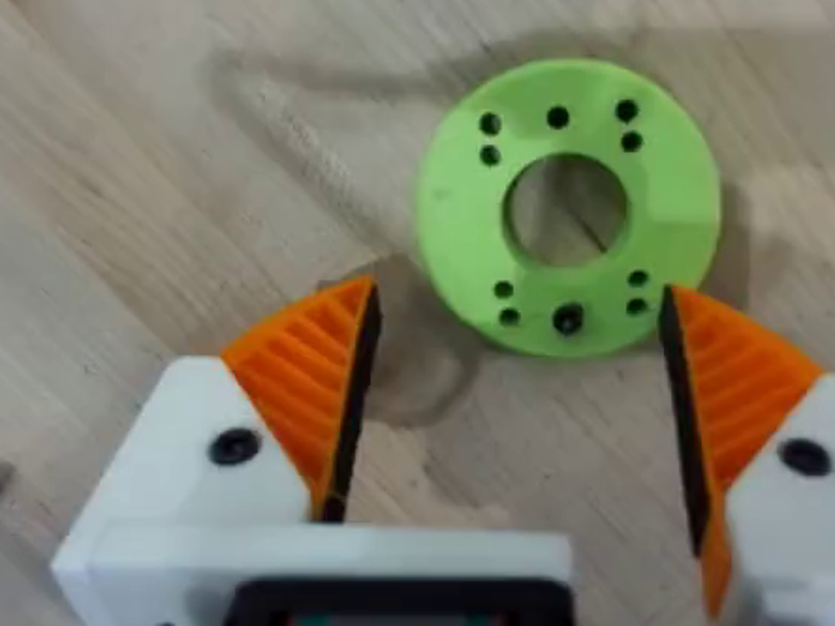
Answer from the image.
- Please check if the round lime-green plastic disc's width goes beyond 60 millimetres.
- yes
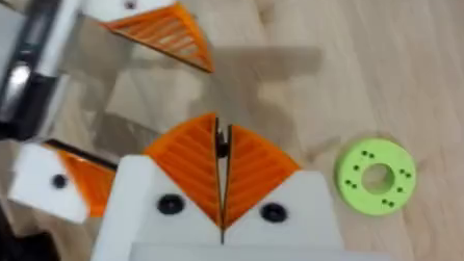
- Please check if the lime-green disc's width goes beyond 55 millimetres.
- yes
